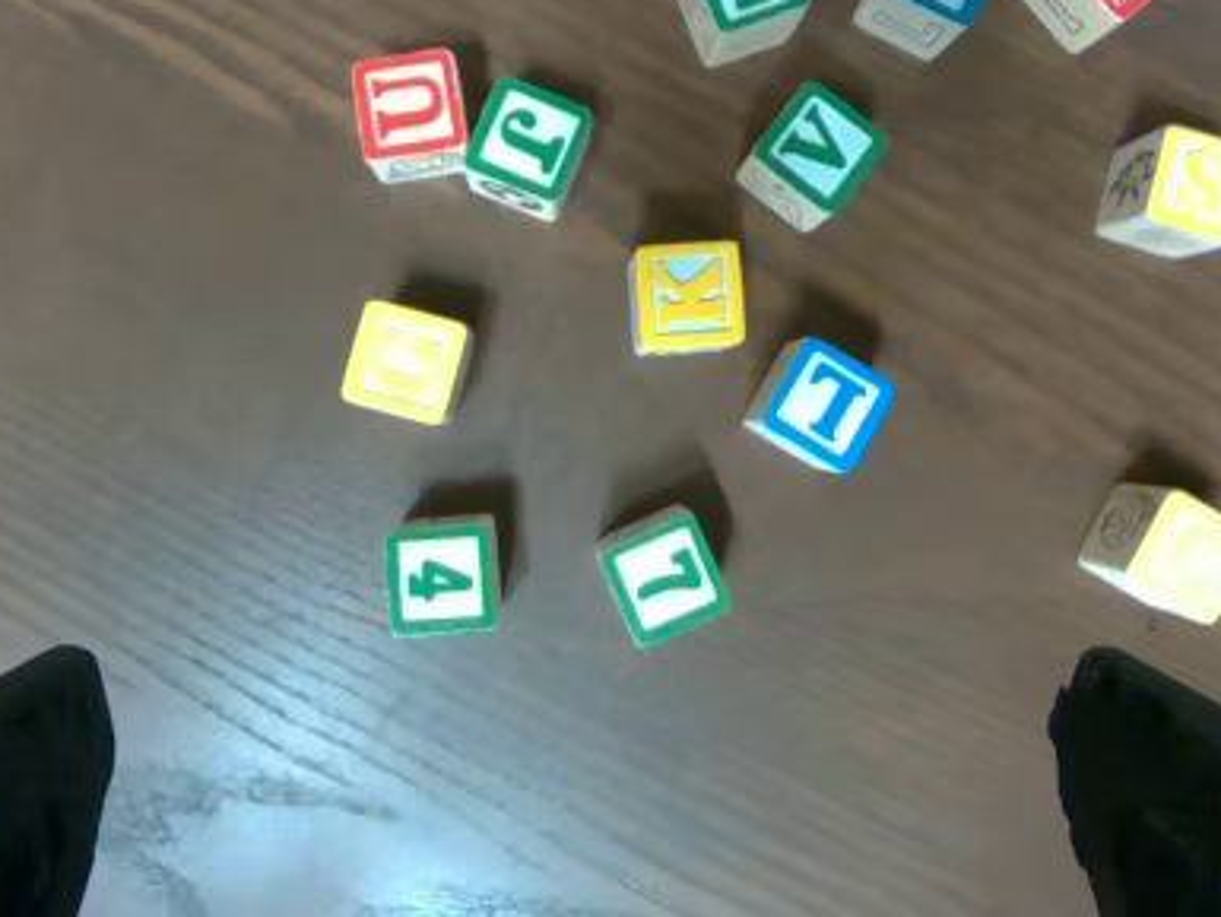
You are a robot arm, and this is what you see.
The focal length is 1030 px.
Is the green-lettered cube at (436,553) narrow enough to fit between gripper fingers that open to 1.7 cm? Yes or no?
no
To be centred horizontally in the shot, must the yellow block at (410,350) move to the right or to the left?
right
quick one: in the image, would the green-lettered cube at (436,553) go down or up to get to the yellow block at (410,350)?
up
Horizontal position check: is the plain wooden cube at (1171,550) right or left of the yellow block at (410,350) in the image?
right
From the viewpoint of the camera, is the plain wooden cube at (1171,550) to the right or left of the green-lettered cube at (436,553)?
right
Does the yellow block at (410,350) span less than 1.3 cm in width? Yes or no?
no
